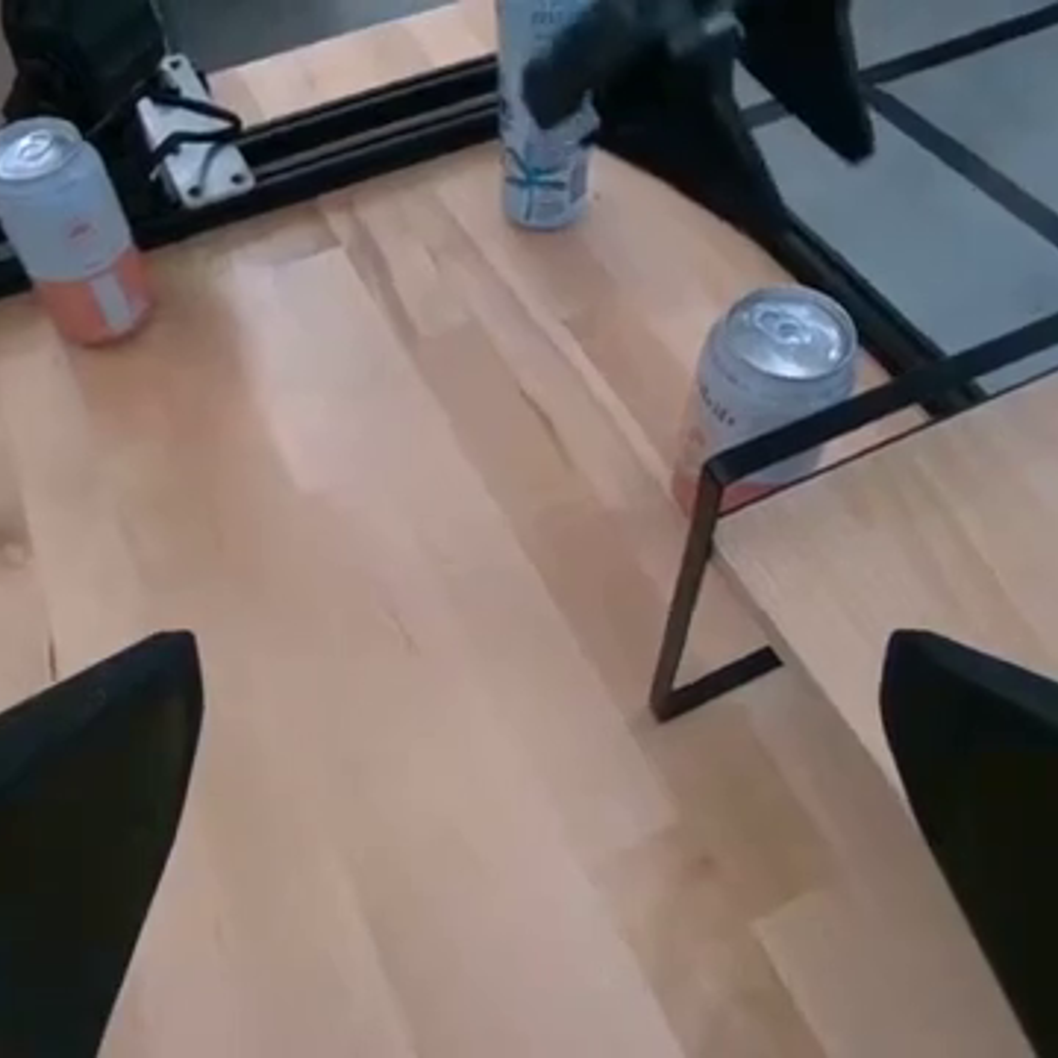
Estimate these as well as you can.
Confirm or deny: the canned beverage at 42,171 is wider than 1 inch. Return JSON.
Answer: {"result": true}
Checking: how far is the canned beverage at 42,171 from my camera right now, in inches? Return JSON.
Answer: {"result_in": 19.9}
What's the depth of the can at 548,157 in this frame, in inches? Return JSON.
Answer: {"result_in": 23.1}
